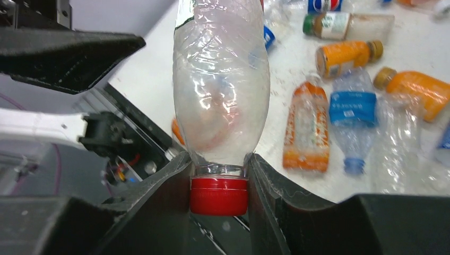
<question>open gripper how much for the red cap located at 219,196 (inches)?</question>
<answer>0.7 inches</answer>
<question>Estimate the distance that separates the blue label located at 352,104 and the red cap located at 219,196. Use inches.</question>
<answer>16.0 inches</answer>
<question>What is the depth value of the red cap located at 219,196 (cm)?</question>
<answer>10.9 centimetres</answer>
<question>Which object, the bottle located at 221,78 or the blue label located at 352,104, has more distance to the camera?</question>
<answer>The blue label</answer>
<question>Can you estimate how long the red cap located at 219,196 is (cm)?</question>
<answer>2.8 centimetres</answer>
